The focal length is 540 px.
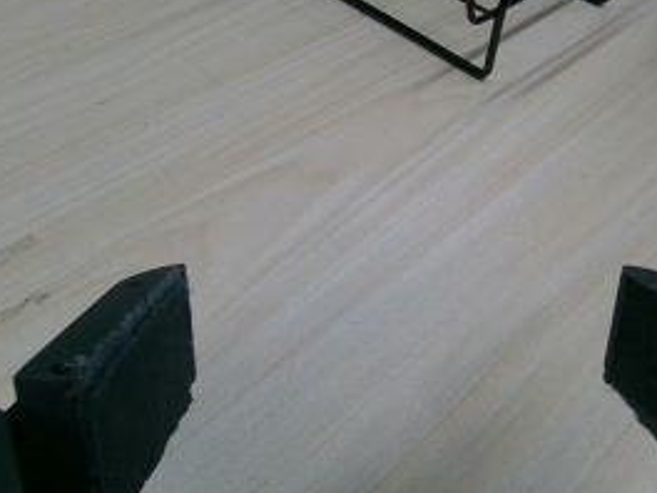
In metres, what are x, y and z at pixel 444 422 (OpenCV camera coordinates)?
(0.034, 0.052, 0.157)

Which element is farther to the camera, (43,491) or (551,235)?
(551,235)

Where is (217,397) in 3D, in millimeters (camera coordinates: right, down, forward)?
(-33, 46, 164)

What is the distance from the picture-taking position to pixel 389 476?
148 mm

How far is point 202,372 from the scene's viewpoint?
16.9 cm

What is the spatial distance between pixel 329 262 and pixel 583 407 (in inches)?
3.72

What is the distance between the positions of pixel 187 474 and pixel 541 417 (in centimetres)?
10.3

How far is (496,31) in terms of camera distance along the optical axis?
23.7cm

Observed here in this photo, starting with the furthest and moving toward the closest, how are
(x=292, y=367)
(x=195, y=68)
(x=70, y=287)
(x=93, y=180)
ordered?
(x=195, y=68), (x=93, y=180), (x=70, y=287), (x=292, y=367)

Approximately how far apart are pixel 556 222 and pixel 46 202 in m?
0.197

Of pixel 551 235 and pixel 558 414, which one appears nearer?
pixel 558 414

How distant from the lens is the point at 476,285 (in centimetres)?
18.6

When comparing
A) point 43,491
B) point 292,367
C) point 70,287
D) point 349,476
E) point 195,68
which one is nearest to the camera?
point 43,491

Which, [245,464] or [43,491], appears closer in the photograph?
[43,491]

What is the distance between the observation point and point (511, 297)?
18.2 centimetres

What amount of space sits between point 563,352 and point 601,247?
0.159ft

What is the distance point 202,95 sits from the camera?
25.3 cm

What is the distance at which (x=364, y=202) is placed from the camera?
211mm

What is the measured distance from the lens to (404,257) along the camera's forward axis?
19.4cm

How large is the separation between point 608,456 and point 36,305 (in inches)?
7.37

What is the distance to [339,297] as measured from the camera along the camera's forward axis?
184mm

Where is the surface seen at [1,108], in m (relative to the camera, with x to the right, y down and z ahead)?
(-0.147, -0.062, 0.251)

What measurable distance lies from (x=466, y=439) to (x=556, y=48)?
211 mm
